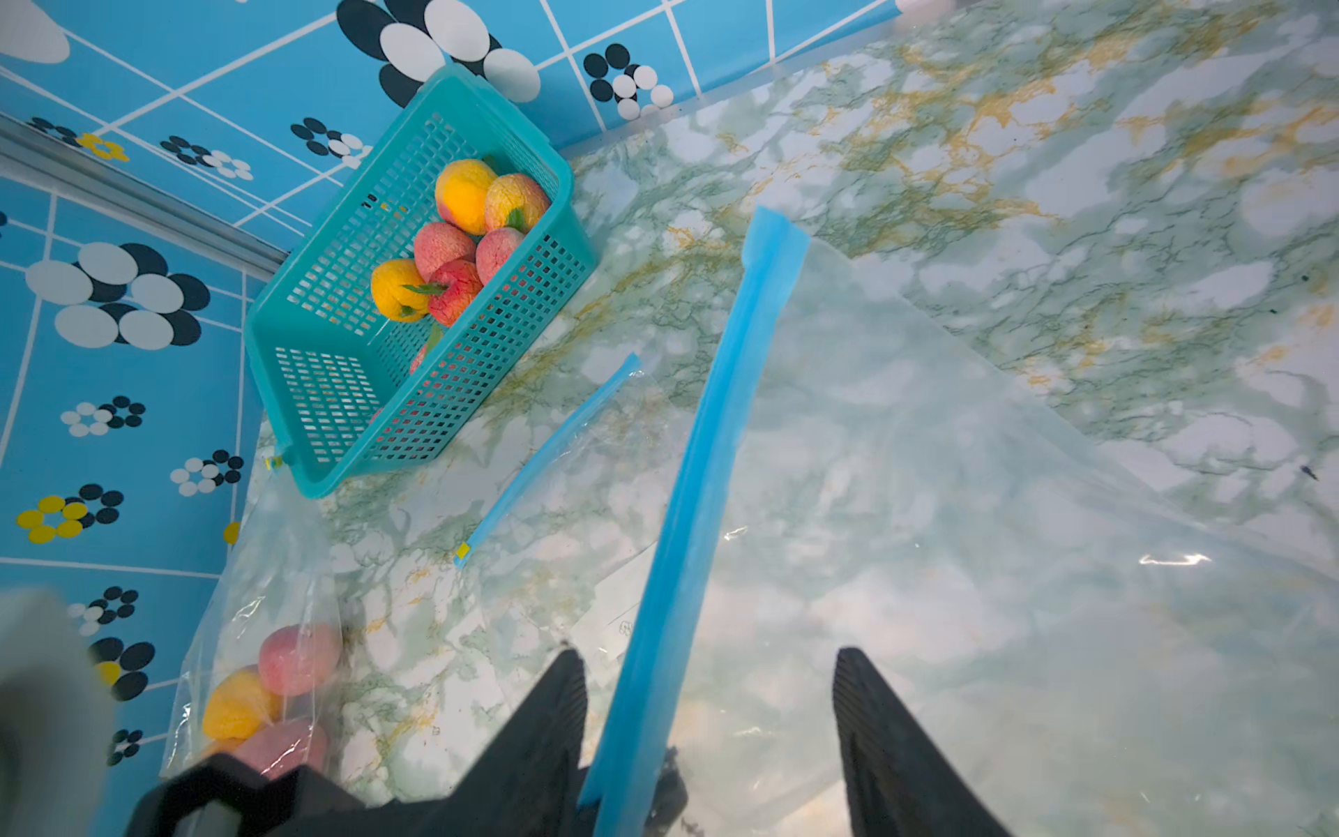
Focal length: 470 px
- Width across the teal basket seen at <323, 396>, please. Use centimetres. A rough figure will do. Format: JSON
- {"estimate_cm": 35}
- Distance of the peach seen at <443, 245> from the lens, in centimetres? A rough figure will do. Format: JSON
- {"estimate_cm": 49}
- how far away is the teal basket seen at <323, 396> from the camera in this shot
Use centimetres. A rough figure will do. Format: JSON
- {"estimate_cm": 49}
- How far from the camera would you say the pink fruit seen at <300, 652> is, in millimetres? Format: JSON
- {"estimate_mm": 437}
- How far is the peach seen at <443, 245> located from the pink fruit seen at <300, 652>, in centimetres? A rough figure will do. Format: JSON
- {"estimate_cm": 39}
